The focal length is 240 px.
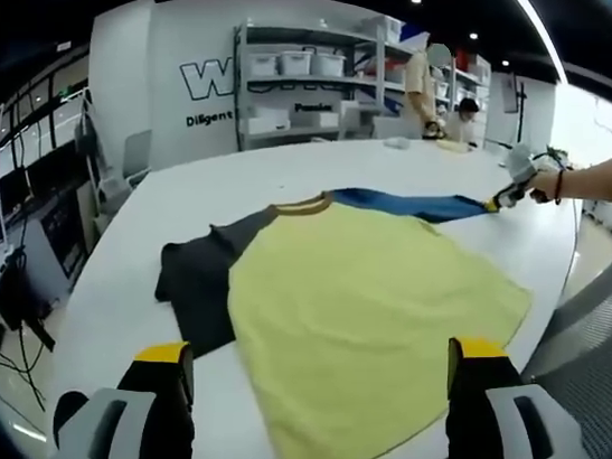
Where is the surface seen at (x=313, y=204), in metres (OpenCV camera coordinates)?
(0.016, -0.051, 0.482)

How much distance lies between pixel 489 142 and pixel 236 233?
2.17m

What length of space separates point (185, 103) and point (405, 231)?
103.72 inches

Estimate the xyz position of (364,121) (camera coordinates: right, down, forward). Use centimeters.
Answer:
(56.4, -107.8, 213.8)

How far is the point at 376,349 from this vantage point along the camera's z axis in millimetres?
198

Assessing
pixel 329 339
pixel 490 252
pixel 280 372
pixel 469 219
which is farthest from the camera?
pixel 469 219

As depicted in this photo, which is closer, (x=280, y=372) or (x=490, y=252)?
(x=280, y=372)

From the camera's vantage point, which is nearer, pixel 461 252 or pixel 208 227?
pixel 461 252

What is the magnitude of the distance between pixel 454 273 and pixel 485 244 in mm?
135

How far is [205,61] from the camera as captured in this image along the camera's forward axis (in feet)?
6.37

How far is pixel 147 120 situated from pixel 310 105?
1916mm

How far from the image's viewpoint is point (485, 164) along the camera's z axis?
3.118 feet

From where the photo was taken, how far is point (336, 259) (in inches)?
12.77

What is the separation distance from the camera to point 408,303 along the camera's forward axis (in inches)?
9.63

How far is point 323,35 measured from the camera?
1958 mm

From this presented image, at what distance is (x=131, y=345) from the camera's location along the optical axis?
0.19 m

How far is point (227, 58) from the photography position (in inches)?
80.00

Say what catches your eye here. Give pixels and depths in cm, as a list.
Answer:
- garment (360, 305): 25.0 cm
- dark sleeve (194, 283): 28.0 cm
